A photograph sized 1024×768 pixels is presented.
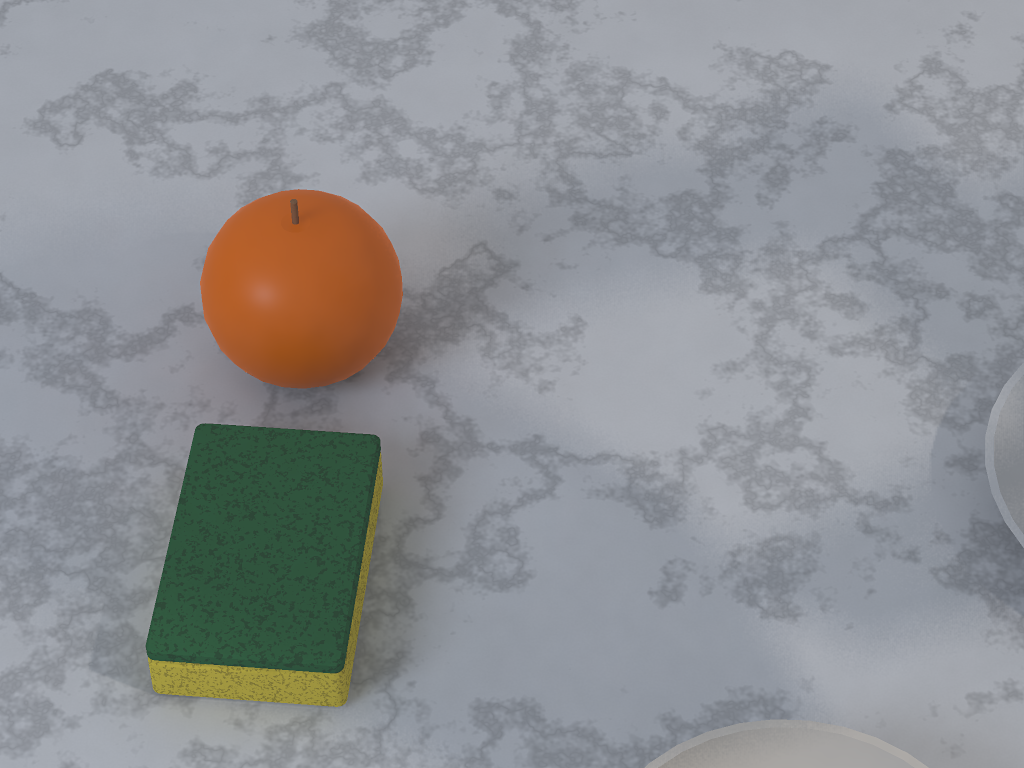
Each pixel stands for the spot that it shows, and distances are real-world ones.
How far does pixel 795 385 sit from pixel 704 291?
0.06m

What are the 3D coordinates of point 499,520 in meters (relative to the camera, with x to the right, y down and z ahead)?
(-0.004, 0.048, 0.974)

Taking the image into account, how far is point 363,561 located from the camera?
94.1 cm

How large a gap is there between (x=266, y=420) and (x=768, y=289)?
0.20 m

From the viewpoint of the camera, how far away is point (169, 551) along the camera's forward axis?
0.93m

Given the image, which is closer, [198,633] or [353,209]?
[198,633]

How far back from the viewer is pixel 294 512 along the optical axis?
0.94 metres

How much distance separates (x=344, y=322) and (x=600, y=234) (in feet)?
0.45

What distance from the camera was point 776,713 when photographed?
3.012 ft

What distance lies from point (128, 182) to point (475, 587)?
9.61 inches

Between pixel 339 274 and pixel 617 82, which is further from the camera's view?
pixel 617 82

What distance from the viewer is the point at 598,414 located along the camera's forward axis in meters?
1.01

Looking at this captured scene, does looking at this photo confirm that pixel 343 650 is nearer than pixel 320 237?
Yes

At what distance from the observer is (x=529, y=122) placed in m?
1.11

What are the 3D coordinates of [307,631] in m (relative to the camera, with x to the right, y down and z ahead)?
(-0.067, 0.081, 0.910)

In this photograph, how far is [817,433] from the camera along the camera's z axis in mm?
1000

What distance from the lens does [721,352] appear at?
1027 millimetres
